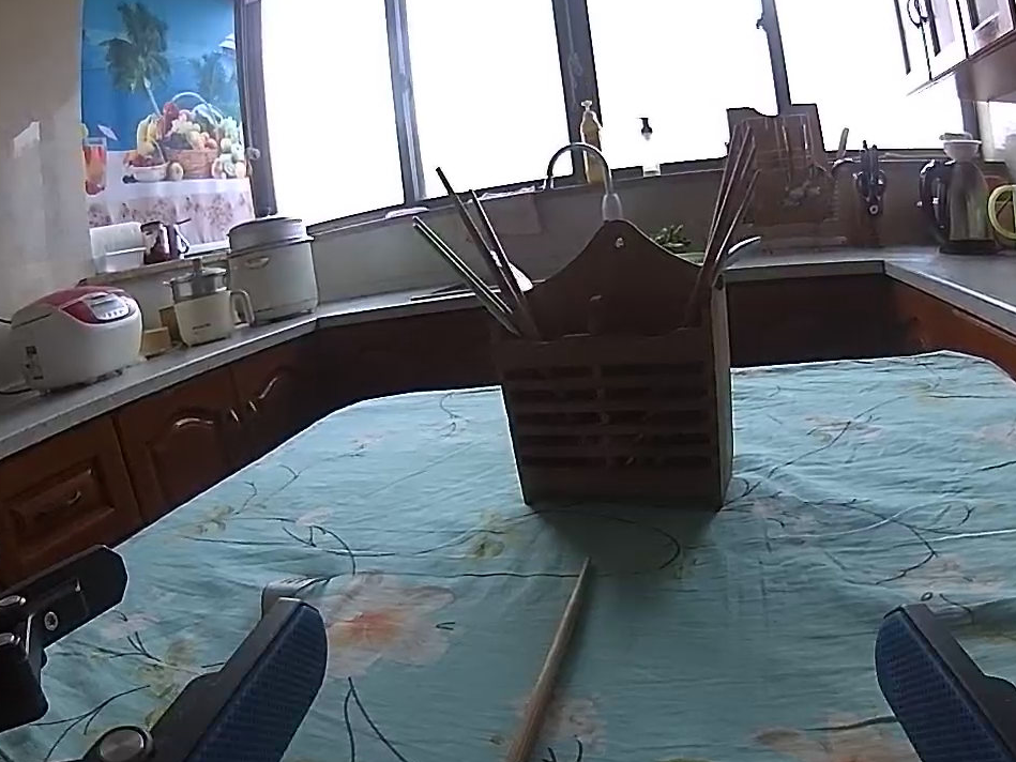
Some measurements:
Relative to the kettle seen at x=949, y=188, is the camera's pointing error a leftward one?
A. no
B. yes
B.
If the kettle seen at x=949, y=188 were nudged away from the picture's centre line, which way would it travel, right or left?
A. left
B. right
B.
